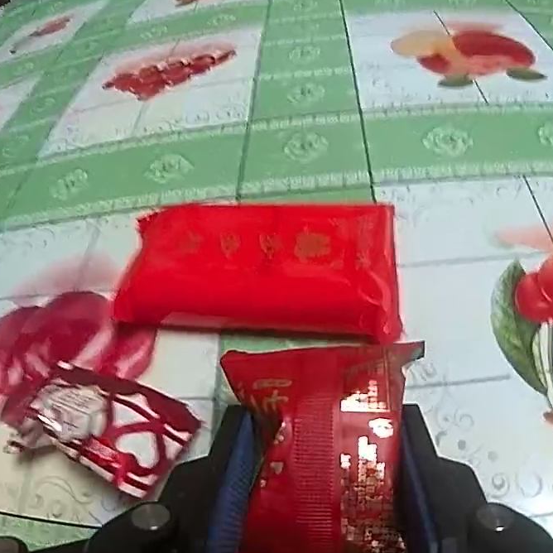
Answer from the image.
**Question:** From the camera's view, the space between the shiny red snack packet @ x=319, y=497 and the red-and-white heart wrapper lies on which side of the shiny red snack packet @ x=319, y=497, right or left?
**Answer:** Left.

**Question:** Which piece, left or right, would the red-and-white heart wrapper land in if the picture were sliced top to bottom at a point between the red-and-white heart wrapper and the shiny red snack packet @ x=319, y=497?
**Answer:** Left.

